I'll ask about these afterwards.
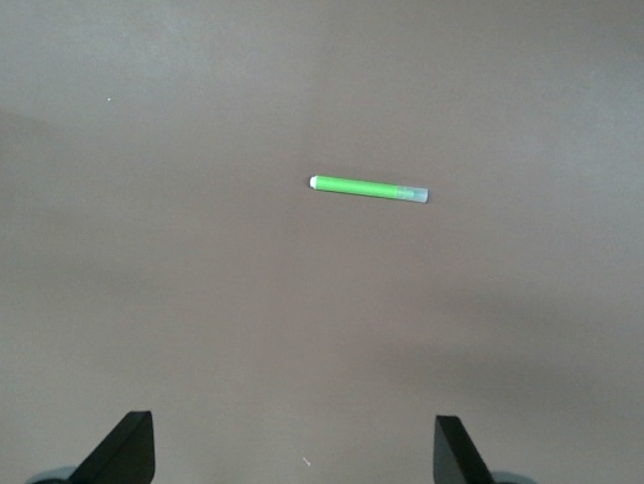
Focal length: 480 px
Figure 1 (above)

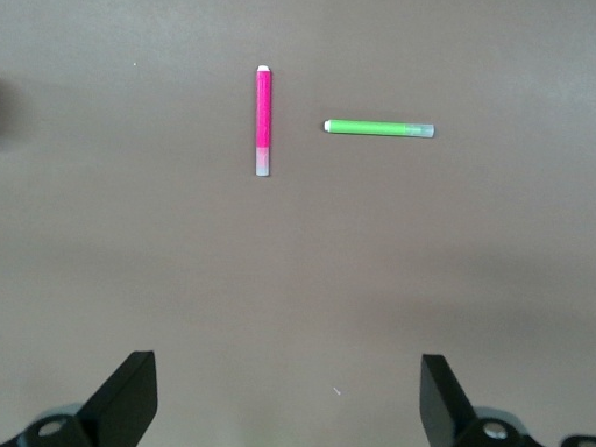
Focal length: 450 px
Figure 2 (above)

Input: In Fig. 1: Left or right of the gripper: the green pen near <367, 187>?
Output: Hmm, right.
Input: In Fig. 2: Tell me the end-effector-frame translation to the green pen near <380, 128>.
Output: Shift 8.4 cm right, 10.4 cm up and 40.0 cm forward.
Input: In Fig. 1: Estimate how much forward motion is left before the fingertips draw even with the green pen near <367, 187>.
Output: The green pen near <367, 187>: 39.1 cm.
